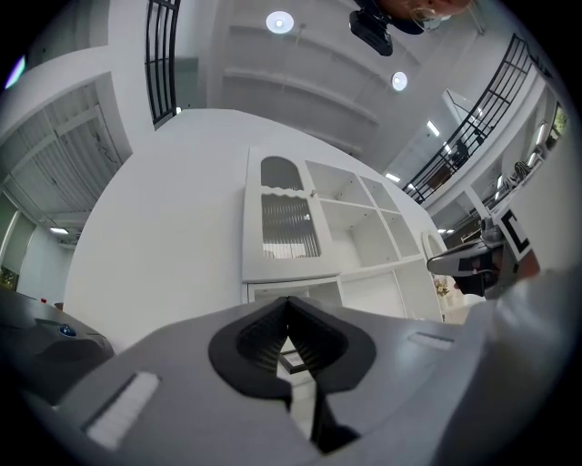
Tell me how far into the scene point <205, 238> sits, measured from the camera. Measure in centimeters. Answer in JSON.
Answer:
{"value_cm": 59.1}
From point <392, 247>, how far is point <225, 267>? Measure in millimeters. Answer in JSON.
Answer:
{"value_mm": 798}
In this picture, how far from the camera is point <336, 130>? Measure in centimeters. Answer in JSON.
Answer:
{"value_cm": 443.3}
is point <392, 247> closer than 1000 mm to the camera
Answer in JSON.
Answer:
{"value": true}
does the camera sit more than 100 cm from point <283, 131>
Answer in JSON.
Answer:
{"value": true}
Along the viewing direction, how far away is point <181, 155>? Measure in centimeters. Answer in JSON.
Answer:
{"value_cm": 84.6}
